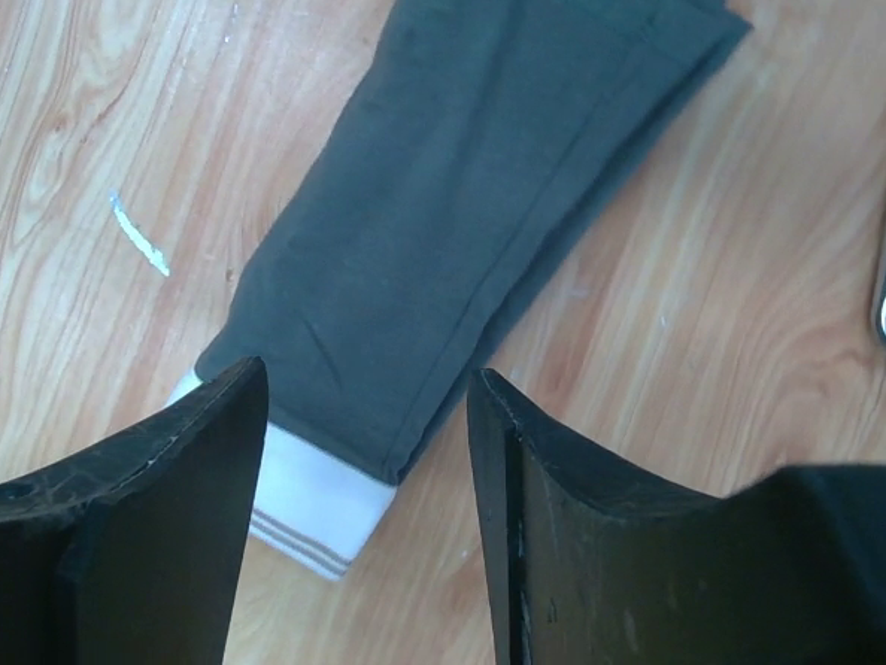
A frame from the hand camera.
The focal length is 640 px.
The grey cloth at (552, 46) sits on which side of the fingers, left or right? Answer in a sentence.

With the gripper as reference, the grey cloth sits to the right.

Ignoring left-right and up-down, how far ahead of the fingers along the approach axis is the grey cloth? Answer in a sentence.

Counting only the direction the gripper points, the grey cloth is ahead of the jaw tips by 10.8 centimetres.

